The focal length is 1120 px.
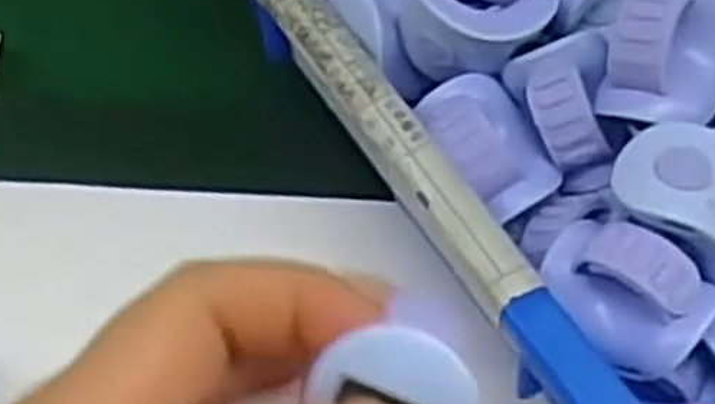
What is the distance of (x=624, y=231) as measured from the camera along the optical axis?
26.9 centimetres

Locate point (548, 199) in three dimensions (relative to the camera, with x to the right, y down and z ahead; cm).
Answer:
(5.1, -0.1, 30.1)

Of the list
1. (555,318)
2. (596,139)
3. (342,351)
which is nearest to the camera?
(342,351)

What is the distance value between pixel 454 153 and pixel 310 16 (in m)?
0.062

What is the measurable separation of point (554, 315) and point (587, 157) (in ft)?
0.179

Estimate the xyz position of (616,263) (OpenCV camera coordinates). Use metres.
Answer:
(0.061, 0.014, 0.264)

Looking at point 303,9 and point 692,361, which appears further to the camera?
point 303,9

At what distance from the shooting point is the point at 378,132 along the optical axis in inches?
11.54

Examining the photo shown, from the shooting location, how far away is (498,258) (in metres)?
0.267

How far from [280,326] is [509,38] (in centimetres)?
13.2

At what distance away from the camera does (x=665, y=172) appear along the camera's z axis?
0.268 metres

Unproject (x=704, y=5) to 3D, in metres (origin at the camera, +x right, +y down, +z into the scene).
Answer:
(0.088, -0.050, 0.287)

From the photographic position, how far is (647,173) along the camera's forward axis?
0.269 metres

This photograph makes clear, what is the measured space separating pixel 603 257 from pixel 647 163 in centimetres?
2.5

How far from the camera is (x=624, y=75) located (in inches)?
11.05

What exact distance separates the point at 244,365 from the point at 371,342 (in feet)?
0.097

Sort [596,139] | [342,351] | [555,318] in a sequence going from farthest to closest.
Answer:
[596,139]
[555,318]
[342,351]

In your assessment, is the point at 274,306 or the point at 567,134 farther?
the point at 567,134

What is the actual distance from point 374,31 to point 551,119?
56 millimetres

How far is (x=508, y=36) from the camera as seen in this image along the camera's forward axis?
30.1cm

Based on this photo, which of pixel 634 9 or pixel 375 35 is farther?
pixel 375 35

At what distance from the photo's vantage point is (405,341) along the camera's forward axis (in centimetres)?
19.3

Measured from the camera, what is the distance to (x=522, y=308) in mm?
262
